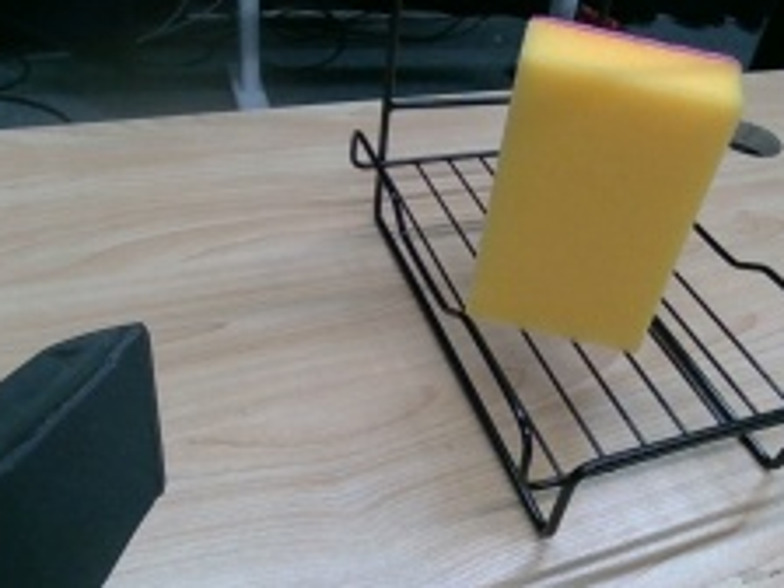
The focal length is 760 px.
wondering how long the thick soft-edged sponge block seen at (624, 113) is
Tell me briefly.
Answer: Looks like 0.109m.
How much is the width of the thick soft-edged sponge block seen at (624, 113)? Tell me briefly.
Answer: 0.067m
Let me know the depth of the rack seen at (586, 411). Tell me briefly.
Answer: Depth: 0.321m.
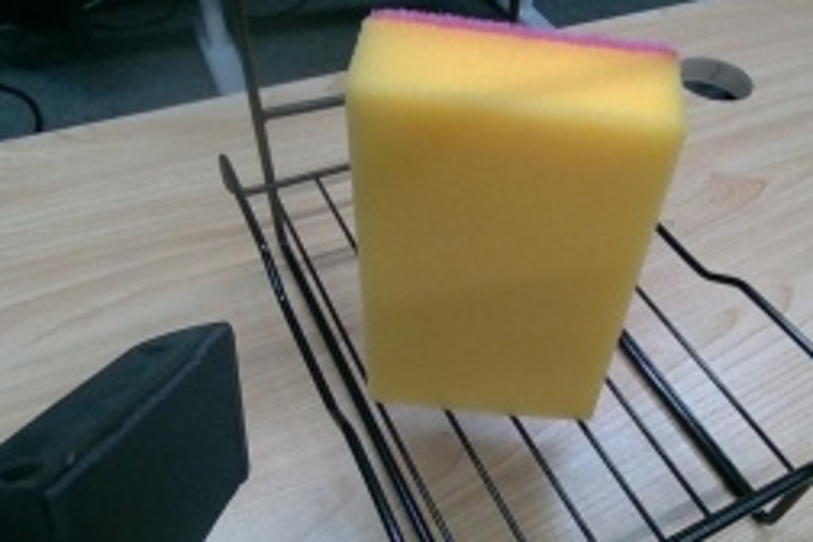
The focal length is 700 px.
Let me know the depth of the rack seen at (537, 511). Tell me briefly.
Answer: Depth: 0.236m.
